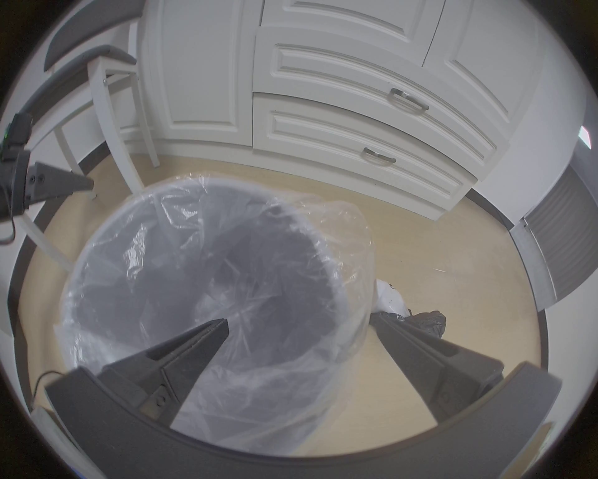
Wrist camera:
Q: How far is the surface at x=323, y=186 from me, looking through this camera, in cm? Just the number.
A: 55
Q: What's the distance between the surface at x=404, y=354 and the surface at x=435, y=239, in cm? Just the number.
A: 67
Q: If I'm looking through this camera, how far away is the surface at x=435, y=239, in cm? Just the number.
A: 52
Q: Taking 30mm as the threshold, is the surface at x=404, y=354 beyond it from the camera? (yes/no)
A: yes
